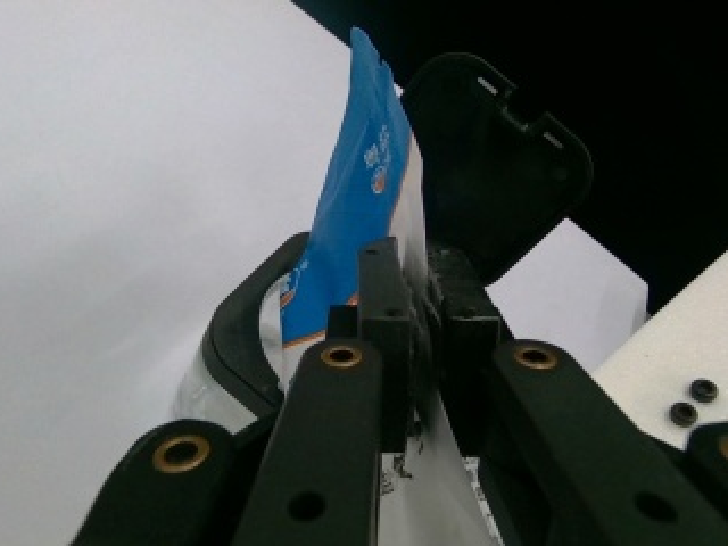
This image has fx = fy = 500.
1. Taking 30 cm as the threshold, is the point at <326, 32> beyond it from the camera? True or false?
True
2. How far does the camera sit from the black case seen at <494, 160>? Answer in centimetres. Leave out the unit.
17.7
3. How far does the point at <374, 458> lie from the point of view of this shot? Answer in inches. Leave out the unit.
2.2
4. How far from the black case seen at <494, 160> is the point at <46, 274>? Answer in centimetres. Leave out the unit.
20.1
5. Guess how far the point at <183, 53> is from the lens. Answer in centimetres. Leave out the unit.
34.1
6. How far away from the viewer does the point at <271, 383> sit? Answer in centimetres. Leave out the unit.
15.6
